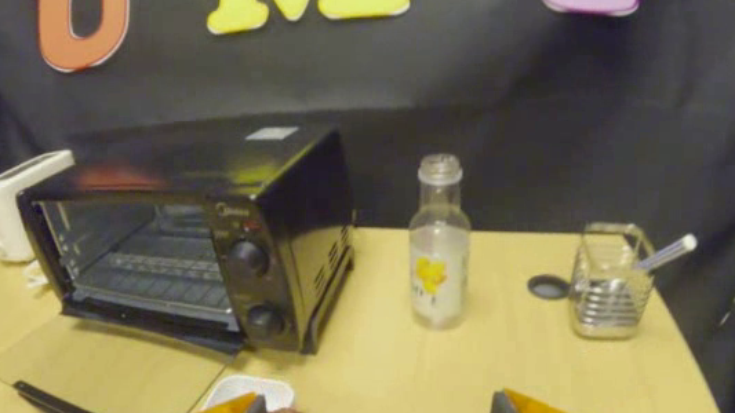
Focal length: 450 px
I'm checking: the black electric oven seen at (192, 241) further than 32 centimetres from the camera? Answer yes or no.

Yes.

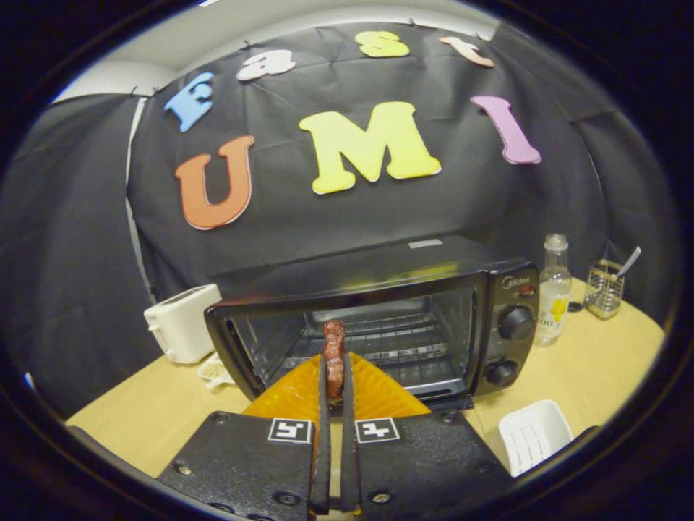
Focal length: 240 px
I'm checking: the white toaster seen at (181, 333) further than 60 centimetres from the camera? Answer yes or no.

No.

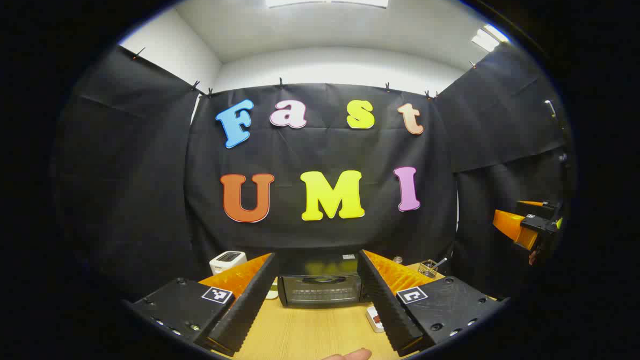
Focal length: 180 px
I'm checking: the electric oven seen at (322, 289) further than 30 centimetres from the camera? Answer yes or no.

Yes.

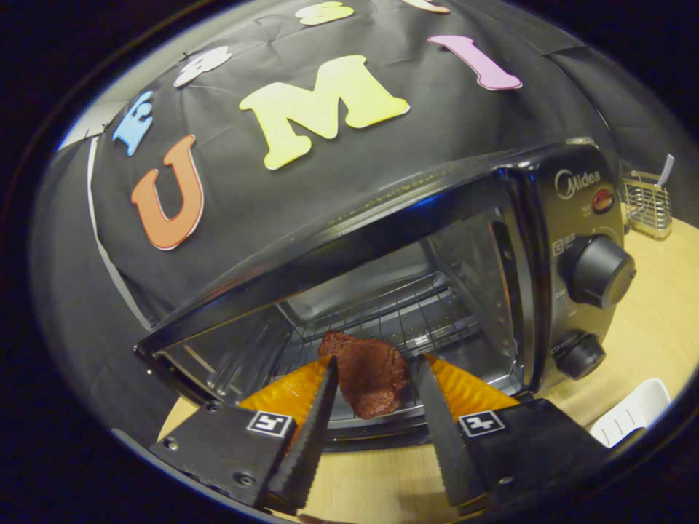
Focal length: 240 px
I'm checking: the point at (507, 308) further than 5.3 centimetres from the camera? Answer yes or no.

Yes.

